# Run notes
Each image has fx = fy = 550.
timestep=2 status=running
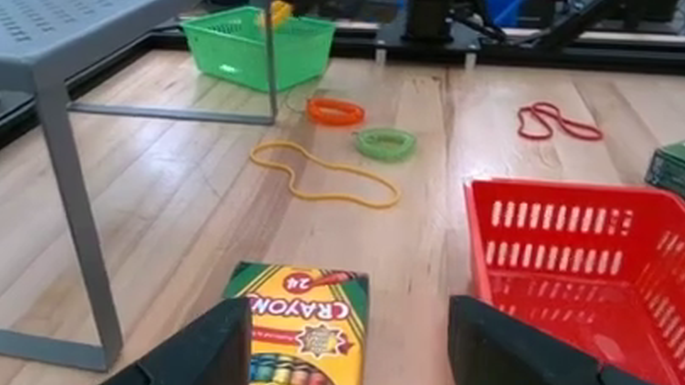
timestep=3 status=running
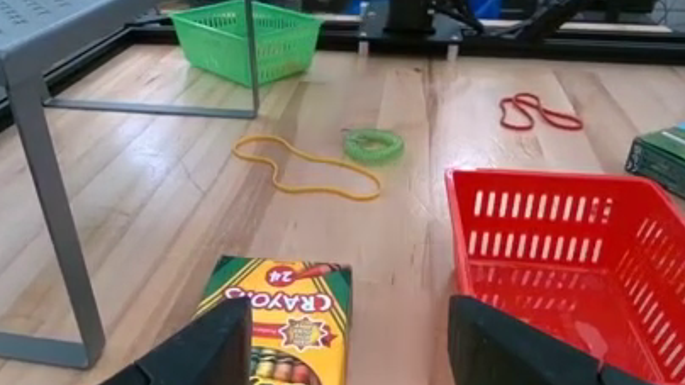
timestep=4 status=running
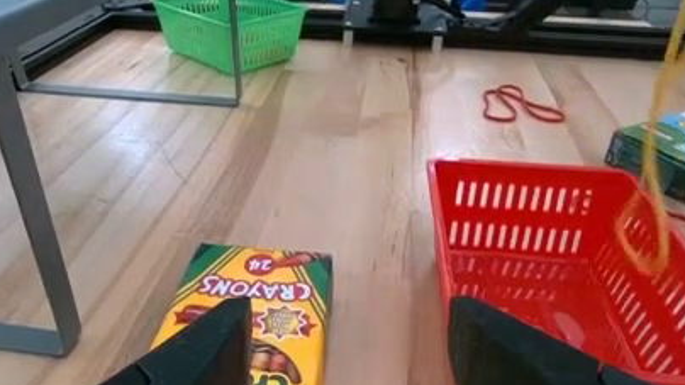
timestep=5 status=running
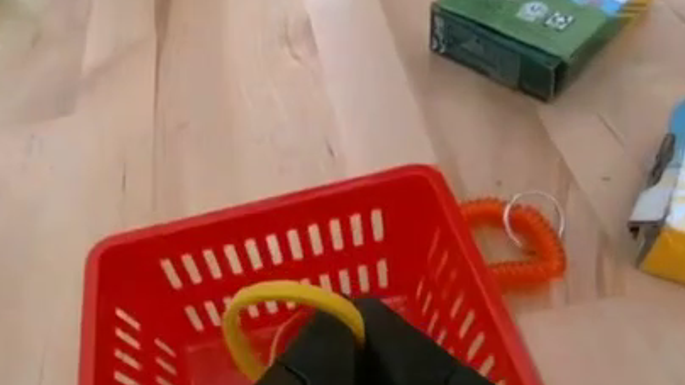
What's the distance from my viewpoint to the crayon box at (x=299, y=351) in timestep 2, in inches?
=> 9.5
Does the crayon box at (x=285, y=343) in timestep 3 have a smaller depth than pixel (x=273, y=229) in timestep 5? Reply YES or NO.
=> NO
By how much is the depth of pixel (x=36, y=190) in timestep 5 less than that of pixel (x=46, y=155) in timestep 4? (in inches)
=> 6.3
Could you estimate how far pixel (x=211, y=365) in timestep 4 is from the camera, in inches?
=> 2.9
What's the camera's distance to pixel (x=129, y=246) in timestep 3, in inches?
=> 13.6
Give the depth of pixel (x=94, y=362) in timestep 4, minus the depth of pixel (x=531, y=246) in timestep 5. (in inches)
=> 1.3
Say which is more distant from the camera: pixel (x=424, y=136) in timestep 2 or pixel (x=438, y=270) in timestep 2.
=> pixel (x=424, y=136) in timestep 2
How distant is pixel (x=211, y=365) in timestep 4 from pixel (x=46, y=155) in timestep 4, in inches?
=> 16.4
